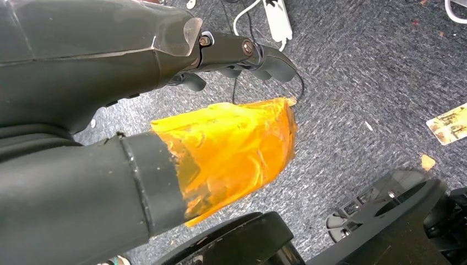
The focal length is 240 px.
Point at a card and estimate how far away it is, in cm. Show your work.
Position in the image: (448, 124)
Edges: (446, 112), (458, 139)
Span in the image = sqrt((458 - 446)**2 + (139 - 112)**2) = 30 px
Physical span ~ 5.0 cm
Depth = focal length * physical span / span in the image = 240 * 5.0 / 30 = 40.0 cm
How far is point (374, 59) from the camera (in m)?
0.505
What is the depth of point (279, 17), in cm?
63.2
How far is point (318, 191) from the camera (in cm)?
56.1
